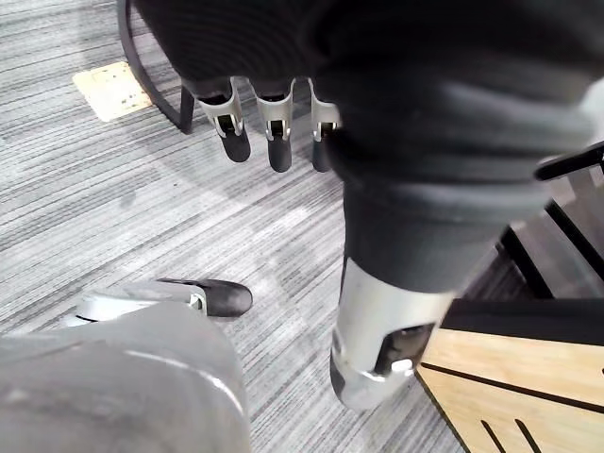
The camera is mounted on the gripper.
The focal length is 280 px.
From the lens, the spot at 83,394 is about 16 centimeters away.
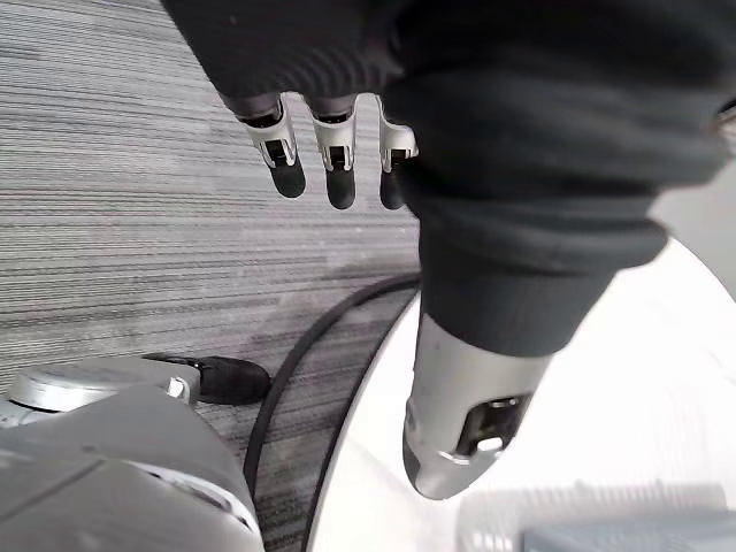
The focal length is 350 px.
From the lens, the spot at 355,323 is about 68 centimeters away.
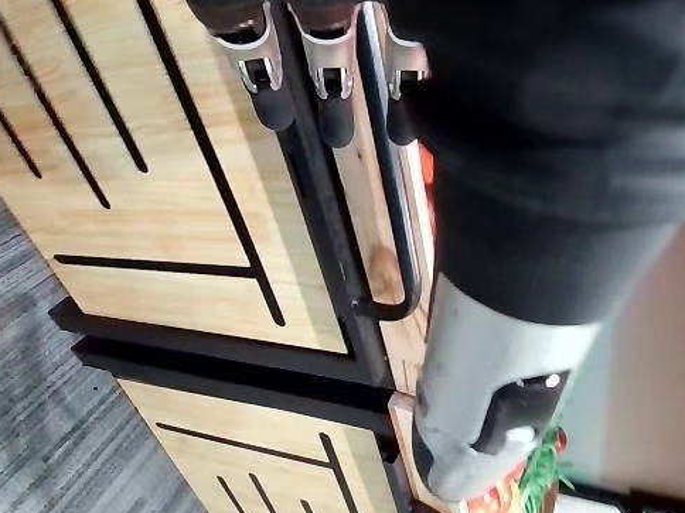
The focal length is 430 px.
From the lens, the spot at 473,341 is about 7 centimeters away.
